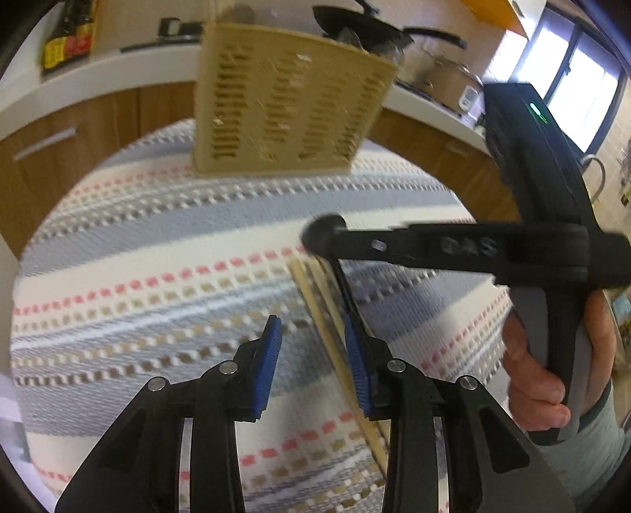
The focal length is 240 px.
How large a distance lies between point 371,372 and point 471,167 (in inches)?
37.11

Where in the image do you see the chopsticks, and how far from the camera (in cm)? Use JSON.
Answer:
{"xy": [328, 341], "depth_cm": 15.3}

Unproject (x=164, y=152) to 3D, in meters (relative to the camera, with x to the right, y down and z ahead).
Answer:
(-0.170, -0.117, 0.217)

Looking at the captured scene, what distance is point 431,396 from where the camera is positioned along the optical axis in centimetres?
6.2

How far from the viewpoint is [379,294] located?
0.190 meters

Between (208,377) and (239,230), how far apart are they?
0.441 ft

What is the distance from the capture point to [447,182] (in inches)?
30.11

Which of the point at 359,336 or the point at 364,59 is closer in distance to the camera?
the point at 359,336

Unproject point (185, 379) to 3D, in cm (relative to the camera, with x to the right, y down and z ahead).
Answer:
(-7.5, 7.0, 11.2)

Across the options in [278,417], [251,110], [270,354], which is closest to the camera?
[270,354]

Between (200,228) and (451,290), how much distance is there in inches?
9.49

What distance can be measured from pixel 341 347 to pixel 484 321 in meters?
0.176

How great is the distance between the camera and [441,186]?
36.6 centimetres

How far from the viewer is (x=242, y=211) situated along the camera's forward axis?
19.9 cm

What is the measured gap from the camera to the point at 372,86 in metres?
0.189

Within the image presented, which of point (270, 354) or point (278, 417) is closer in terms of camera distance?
point (270, 354)

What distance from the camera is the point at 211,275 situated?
15.7 centimetres

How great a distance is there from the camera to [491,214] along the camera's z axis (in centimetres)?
77.6
